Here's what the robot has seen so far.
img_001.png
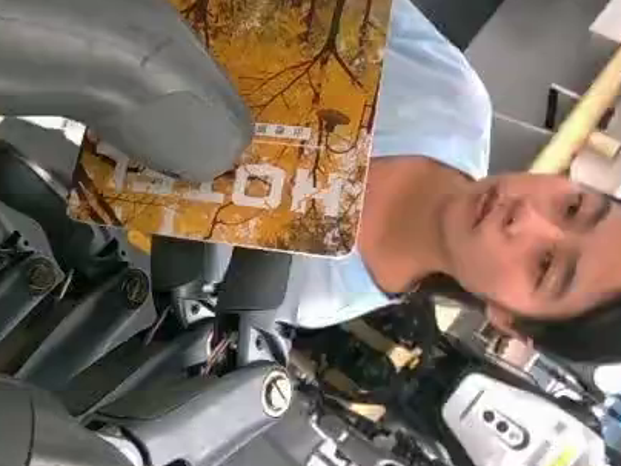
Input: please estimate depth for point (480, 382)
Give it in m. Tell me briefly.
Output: The distance from the camera to point (480, 382) is 1.74 metres.
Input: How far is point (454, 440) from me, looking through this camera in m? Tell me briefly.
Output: Looking through the camera, point (454, 440) is about 1.73 metres away.
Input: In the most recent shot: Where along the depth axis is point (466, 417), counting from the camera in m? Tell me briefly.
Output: The distance from the camera to point (466, 417) is 1.72 metres.
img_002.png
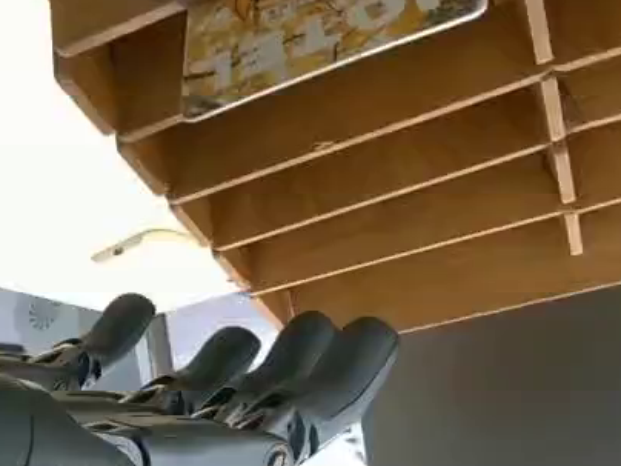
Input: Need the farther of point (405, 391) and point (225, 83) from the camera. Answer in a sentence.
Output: Looking at point (405, 391) and point (225, 83), the one further back is point (405, 391).
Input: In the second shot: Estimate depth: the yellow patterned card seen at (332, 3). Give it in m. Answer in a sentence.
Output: The picture puts the yellow patterned card seen at (332, 3) at a depth of 0.12 metres.
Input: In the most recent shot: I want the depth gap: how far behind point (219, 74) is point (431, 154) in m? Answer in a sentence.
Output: The depth gap between point (219, 74) and the farther point (431, 154) is 0.07 metres.
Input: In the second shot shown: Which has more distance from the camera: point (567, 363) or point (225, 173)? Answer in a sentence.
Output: Out of point (225, 173) and point (567, 363), the one further from the camera is point (567, 363).
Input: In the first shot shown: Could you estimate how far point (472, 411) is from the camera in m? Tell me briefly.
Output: Point (472, 411) has a depth from the camera of 1.72 metres.
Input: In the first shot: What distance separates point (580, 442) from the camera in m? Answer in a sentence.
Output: From where the picture was taken, point (580, 442) is about 1.66 metres away.
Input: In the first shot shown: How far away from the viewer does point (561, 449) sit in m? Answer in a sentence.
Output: The estimated depth of point (561, 449) from the camera is 1.64 metres.
